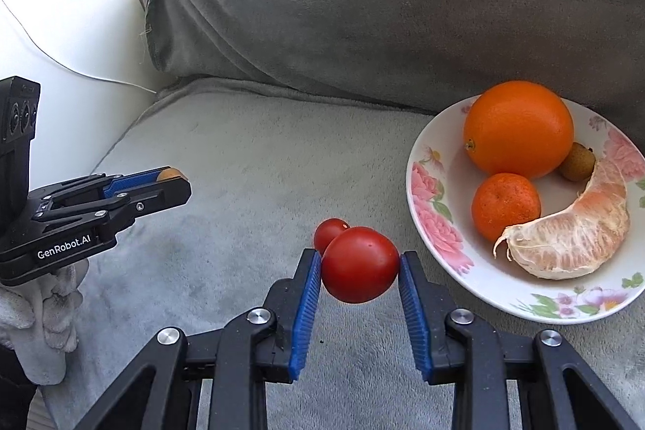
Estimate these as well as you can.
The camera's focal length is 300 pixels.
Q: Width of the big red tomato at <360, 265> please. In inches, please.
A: Roughly 1.2 inches.
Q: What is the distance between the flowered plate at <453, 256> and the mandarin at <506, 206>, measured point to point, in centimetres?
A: I'd say 3.9 centimetres.
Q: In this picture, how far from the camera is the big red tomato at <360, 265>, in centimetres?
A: I'd say 11.2 centimetres.
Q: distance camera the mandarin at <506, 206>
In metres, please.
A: I'd say 0.145 metres.
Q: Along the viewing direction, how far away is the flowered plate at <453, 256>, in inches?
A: It's 5.5 inches away.
